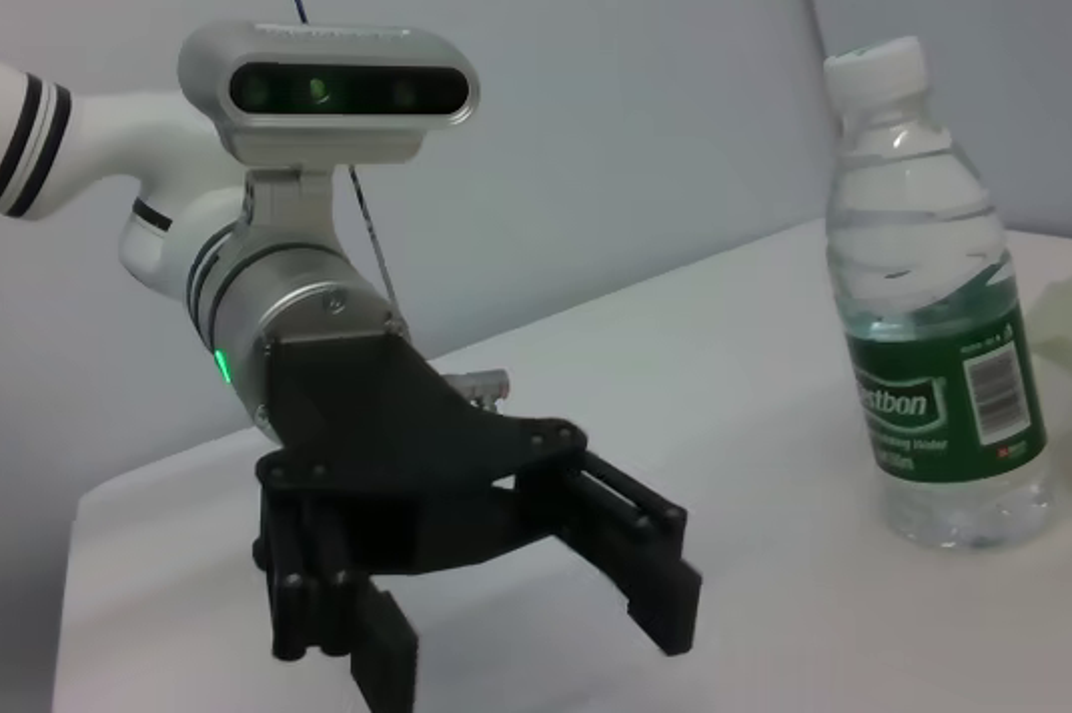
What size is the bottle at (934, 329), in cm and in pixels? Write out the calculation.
True size: about 17.6 cm
Opposite edges: (872, 49), (983, 545)
Size in pixels = sqrt((983 - 872)^2 + (545 - 49)^2) = 508 px
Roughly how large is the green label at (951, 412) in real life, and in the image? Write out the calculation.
True size: about 5.2 cm
Opposite edges: (937, 338), (965, 482)
Size in pixels = sqrt((965 - 937)^2 + (482 - 338)^2) = 147 px
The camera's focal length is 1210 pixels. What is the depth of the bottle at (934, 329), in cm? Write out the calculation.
Distance from the camera = focal length * true size / size in pixels = 1210 * 17.6 / 508 = 41.9 cm
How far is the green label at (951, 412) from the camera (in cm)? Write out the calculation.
Distance from the camera = focal length * true size / size in pixels = 1210 * 5.2 / 147 = 42.8 cm
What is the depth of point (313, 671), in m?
0.477
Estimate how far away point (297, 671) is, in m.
0.481
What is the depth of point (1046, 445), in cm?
42.7
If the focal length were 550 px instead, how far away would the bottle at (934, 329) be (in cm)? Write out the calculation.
Distance from the camera = focal length * true size / size in pixels = 550 * 17.6 / 508 = 19.1 cm
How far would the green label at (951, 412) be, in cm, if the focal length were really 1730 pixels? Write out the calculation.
Distance from the camera = focal length * true size / size in pixels = 1730 * 5.2 / 147 = 61.2 cm
